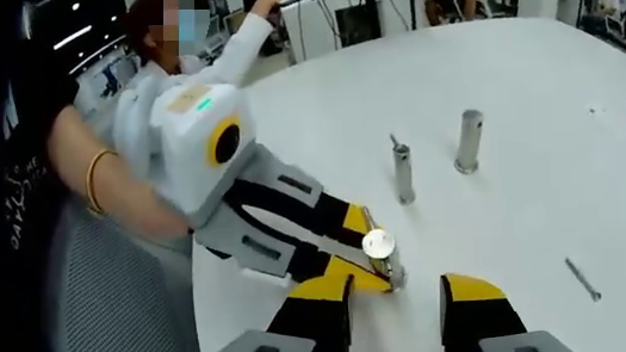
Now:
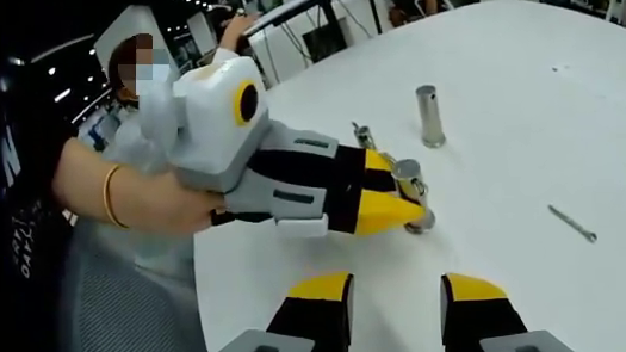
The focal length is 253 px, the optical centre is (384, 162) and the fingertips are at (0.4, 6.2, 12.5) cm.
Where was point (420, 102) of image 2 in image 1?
[464, 126]
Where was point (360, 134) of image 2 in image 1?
[399, 153]
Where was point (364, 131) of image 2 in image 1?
[404, 151]
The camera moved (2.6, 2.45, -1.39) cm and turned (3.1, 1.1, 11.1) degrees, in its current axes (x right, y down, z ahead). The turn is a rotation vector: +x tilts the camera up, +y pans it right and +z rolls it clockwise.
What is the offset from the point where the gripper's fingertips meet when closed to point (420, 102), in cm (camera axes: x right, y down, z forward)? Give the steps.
Match in image 1: (464, 126)
Lens distortion: small
Without the rotation = (464, 126) rotated by (-3.1, -1.1, -11.1) degrees = (451, 126)
Disparity in x = 451 - 420 = 31 px
Pixels from centre = 451 - 384 = 67 px
Depth = (focal length · move right - pixels from centre · move ahead) / disparity = (253 · 2.6 - 67 · (-1.39)) / 31 = (657.8 - (-93.13)) / 31 = 750.93 / 31 = 24.2 cm
Right of the camera ≈ 3.5 cm
Down from the camera ≈ -6.0 cm
From the fingertips = (right, down, depth) - fingertips = (3.5, -6.0, 24.2) - (0.4, 6.2, 12.5) = (3.1, -12.2, 11.7) cm
Is that point where the fingertips would close? no
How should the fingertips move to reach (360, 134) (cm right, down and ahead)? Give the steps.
Match in image 1: (399, 153)
Lens distortion: small
Without the rotation = (399, 153) rotated by (-3.1, -1.1, -11.1) degrees = (393, 164)
Disparity in x = 393 - 360 = 33 px
Pixels from centre = 393 - 384 = 9 px
Depth = (focal length · move right - pixels from centre · move ahead) / disparity = (253 · 2.6 - 9 · (-1.39)) / 33 = (657.8 - (-12.51)) / 33 = 670.31 / 33 = 20.3 cm
Right of the camera = (x - centre x) · depth / focal length = (360 - 384) · 20.3 / 253 = -1.9 cm
Down from the camera = (y - centre y) · depth / focal length = (134 - 162) · 20.3 / 253 = -2.2 cm
From the fingertips = (right, down, depth) - fingertips = (-1.9, -2.2, 20.3) - (0.4, 6.2, 12.5) = (-2.3, -8.4, 7.8) cm
Is that point where the fingertips would close? no
